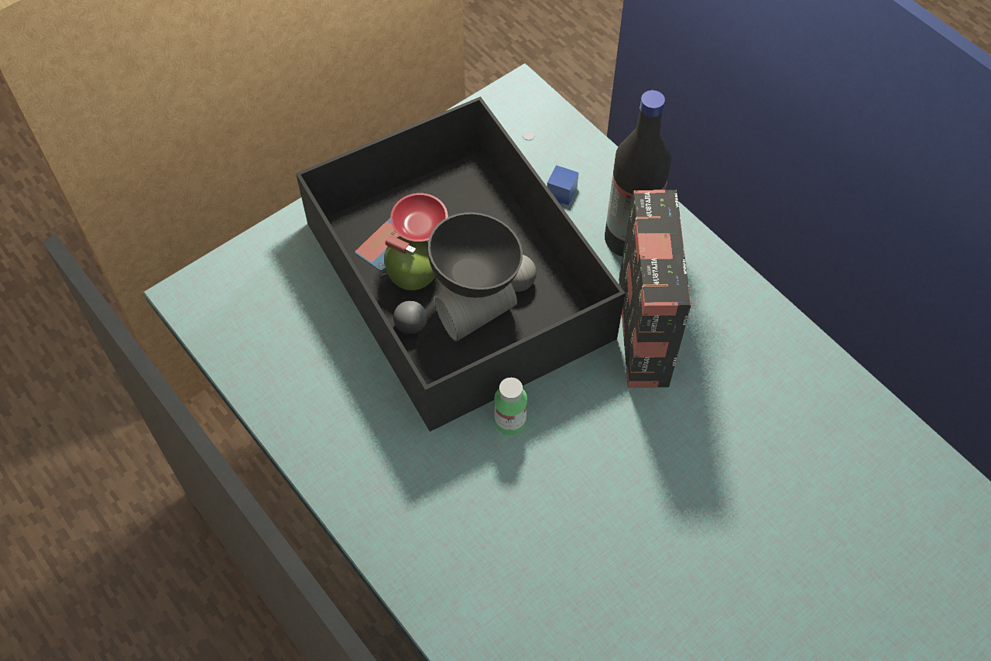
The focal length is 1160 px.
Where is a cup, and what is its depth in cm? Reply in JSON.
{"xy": [471, 310], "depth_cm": 160.1}
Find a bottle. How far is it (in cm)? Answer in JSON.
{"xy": [637, 168], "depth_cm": 155.7}
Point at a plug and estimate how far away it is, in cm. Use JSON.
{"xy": [399, 245], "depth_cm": 161.8}
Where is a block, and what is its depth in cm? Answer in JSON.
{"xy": [563, 184], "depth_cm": 174.8}
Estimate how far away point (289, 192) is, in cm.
206.3
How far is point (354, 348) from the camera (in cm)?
164.3
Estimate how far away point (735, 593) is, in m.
1.46
